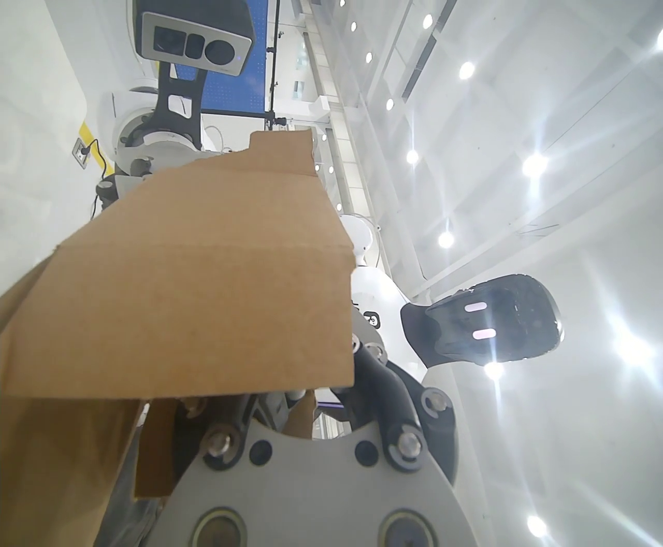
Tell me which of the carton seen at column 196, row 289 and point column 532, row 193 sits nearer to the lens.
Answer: the carton seen at column 196, row 289
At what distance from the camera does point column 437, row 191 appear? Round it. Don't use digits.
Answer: four hundred thirty-two centimetres
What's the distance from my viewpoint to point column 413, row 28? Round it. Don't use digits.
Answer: four hundred twenty-one centimetres
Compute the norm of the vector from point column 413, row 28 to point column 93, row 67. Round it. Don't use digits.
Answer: five hundred thirty-eight centimetres
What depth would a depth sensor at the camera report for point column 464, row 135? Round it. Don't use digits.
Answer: three hundred eighty-five centimetres
